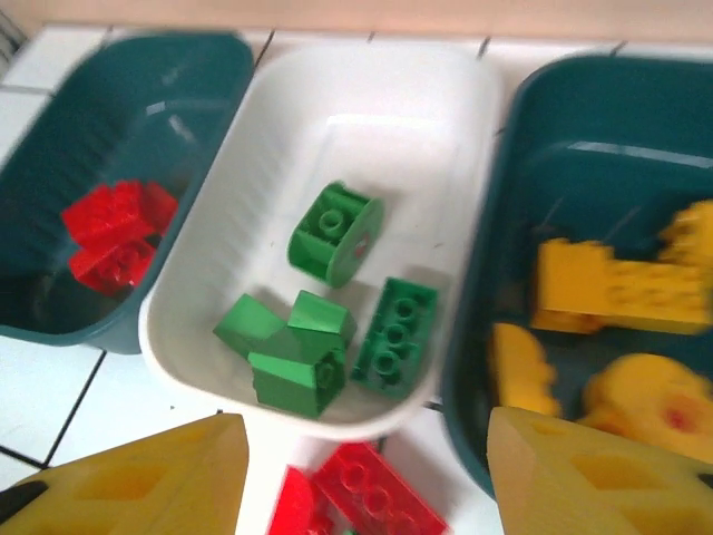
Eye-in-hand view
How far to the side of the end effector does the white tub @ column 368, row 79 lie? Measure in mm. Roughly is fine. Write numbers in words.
five millimetres to the right
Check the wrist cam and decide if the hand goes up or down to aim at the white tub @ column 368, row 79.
up
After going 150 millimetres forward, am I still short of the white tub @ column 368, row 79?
yes
